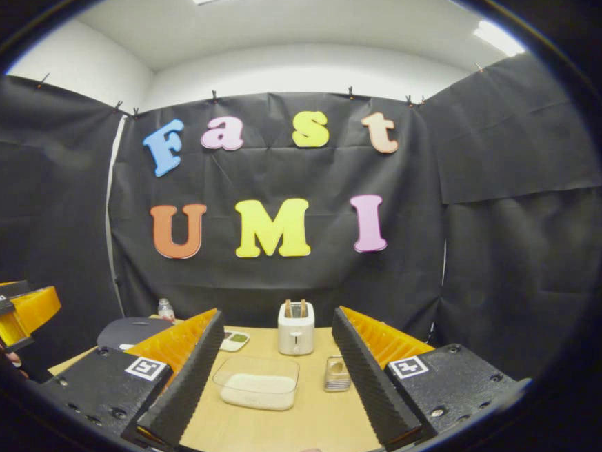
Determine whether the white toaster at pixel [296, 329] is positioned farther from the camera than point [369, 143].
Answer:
no
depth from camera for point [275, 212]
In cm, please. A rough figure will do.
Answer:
about 108 cm
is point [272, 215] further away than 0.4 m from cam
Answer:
yes
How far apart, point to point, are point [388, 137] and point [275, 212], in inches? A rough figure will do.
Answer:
about 34 in
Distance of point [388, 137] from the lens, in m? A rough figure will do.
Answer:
about 1.20 m
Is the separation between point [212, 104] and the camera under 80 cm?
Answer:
no
